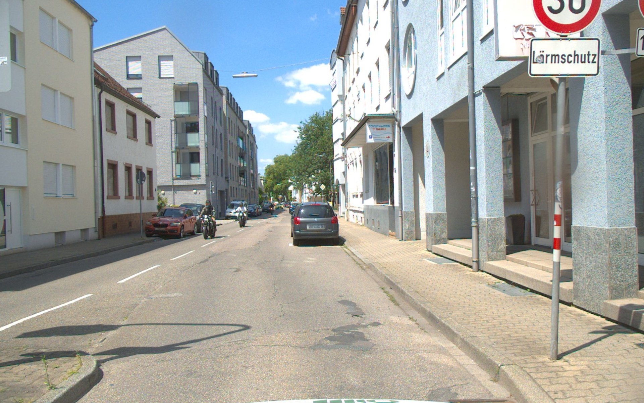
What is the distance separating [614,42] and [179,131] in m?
51.0

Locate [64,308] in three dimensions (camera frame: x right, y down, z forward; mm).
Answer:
(-4009, 1602, 8273)

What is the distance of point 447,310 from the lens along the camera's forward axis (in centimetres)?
718

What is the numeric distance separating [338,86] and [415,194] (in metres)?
23.7

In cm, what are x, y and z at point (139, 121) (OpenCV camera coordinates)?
(-1093, -428, 3152)

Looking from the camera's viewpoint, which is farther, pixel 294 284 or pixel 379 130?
pixel 379 130

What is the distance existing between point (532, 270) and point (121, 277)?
862 cm

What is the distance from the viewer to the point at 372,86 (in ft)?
78.4

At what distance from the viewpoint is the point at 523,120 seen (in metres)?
12.6

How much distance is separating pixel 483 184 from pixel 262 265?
583 cm

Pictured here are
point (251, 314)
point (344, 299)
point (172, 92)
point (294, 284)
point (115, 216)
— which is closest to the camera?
point (251, 314)

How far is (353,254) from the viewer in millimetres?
16556

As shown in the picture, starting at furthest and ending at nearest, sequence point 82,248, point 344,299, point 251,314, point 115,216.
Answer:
1. point 115,216
2. point 82,248
3. point 344,299
4. point 251,314

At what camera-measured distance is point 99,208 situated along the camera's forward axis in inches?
987

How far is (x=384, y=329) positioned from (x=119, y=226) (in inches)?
934

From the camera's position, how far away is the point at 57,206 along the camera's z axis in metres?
21.1

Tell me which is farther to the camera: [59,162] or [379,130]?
[59,162]

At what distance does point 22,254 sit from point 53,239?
2879mm

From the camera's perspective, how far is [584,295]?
22.3 feet

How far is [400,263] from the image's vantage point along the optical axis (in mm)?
12687

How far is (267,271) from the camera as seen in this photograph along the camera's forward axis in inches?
488

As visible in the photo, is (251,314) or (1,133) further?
(1,133)

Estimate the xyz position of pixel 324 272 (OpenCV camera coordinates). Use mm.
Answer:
(-70, 1599, 12214)
